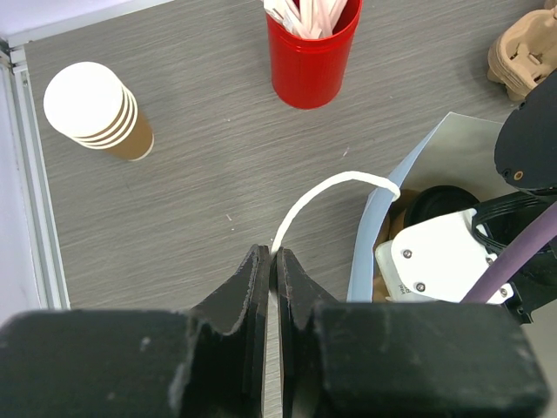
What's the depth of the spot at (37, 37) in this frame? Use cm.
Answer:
54.5 cm.
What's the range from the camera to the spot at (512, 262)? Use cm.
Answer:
11.5 cm.
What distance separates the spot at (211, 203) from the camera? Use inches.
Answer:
19.0 in.
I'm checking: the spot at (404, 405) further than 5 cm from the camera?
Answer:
No.
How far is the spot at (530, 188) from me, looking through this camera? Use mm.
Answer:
140 mm.
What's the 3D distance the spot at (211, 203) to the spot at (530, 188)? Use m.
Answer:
0.396 m.
